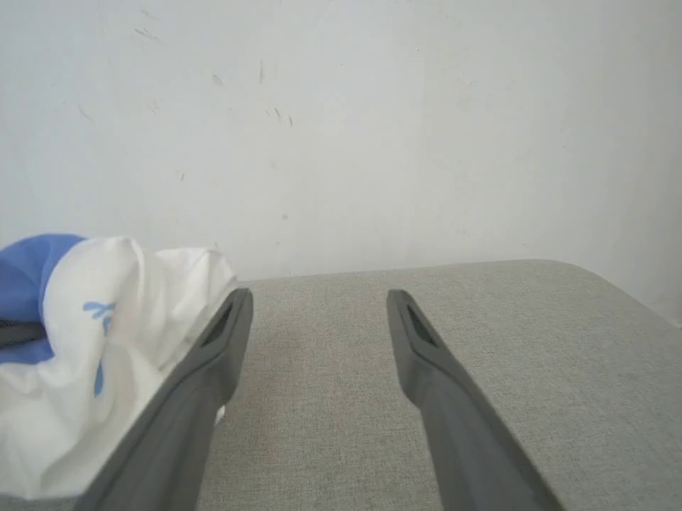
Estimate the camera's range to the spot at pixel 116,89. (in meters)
About 0.471 meters from the camera.
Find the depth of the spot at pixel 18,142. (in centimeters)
Its depth is about 48.7 centimeters.
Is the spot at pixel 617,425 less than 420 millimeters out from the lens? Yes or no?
Yes
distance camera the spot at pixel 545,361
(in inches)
About 12.8 inches.
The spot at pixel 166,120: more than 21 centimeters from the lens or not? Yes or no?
Yes
